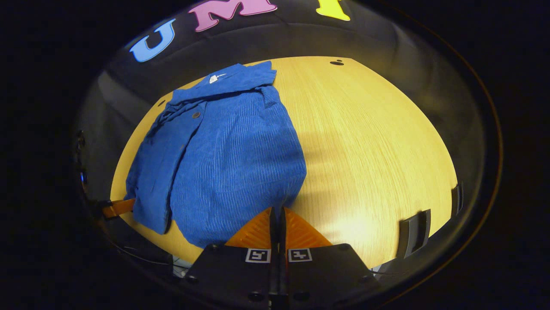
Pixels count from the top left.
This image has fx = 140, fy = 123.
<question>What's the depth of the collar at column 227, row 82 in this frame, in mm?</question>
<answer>328 mm</answer>
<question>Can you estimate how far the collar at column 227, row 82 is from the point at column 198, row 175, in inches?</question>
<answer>12.6 in</answer>
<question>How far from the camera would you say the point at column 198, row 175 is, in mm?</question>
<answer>176 mm</answer>
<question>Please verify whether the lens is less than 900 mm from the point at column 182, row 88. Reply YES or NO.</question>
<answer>YES</answer>
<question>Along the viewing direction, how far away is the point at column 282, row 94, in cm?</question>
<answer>27.1 cm</answer>
